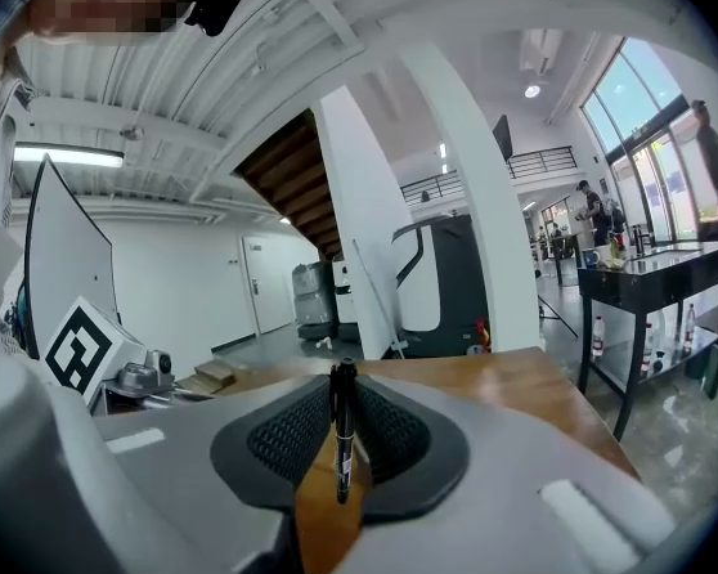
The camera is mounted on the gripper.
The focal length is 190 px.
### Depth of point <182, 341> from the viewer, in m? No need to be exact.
Estimated at 2.10 metres.

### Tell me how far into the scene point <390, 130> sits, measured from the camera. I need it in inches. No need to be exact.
That's 164 inches.

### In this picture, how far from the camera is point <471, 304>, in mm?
Roughly 1175 millimetres.

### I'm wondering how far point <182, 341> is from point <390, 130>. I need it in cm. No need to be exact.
The distance is about 626 centimetres.

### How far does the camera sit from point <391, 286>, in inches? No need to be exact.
Roughly 67 inches.

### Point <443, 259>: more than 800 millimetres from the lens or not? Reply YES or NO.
YES

